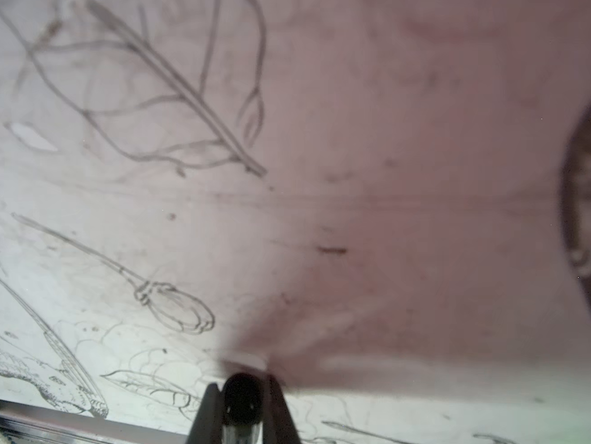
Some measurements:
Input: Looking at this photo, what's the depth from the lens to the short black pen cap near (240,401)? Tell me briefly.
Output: Somewhere near 9.4 cm.
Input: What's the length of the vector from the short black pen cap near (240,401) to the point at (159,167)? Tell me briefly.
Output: It comes to 7.7 cm.
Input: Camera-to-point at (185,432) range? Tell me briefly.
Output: Depth: 14.3 cm.
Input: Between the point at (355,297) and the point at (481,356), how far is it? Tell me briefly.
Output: I get 3.0 cm.
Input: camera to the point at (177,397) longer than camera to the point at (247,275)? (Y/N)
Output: Y.
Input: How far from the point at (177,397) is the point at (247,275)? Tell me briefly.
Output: Around 8.3 cm, point to point.
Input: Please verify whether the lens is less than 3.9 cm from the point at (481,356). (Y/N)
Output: N.
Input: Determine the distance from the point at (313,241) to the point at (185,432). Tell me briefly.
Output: Around 14.1 cm, point to point.
